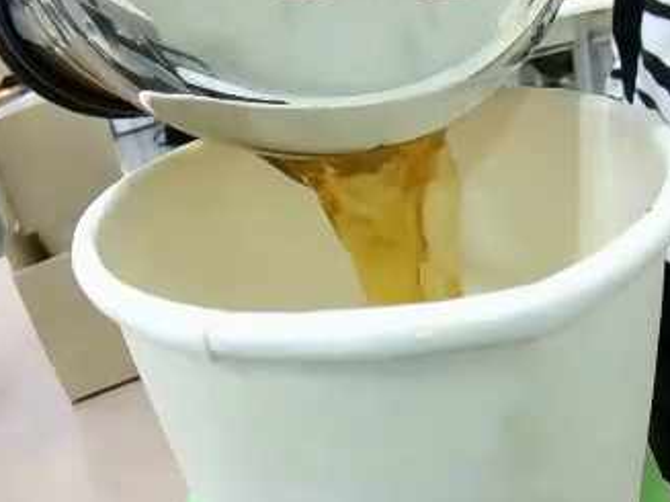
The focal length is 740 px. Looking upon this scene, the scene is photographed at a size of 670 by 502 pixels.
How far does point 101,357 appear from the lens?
0.444 meters

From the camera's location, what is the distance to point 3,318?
0.597m

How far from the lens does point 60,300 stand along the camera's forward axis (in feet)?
1.391

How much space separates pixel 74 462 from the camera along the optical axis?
0.387 m

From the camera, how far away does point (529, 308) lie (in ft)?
0.218

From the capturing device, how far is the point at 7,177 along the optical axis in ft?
1.544
